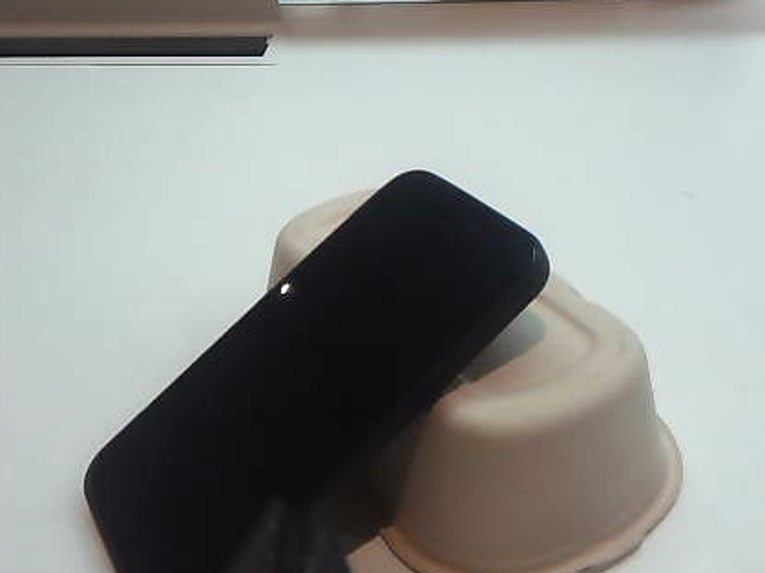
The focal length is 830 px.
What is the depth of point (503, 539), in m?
0.254
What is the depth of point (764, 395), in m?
0.327
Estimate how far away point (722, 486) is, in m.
0.289
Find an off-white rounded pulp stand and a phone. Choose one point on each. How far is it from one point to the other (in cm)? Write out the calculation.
Off-white rounded pulp stand: at (535, 477), depth ~ 24.9 cm
Phone: at (360, 336), depth ~ 26.5 cm
Gap across the image ~ 6.6 cm
Depth gap = 26.5 - 24.9 = 1.6 cm
Straight-line distance = sqrt(gap across the image**2 + depth gap**2) = sqrt(6.6**2 + 1.6**2) = 6.8 cm
